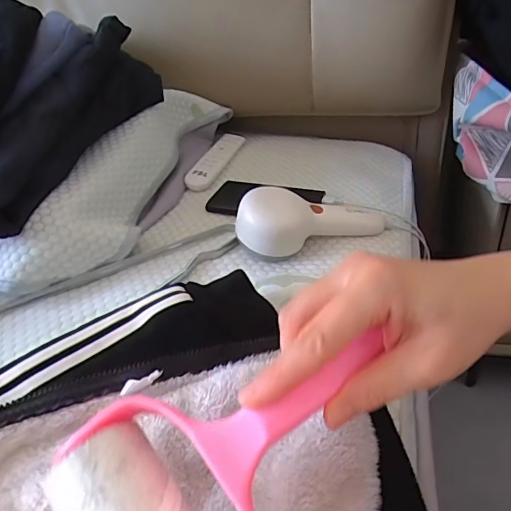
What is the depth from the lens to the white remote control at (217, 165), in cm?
70.2
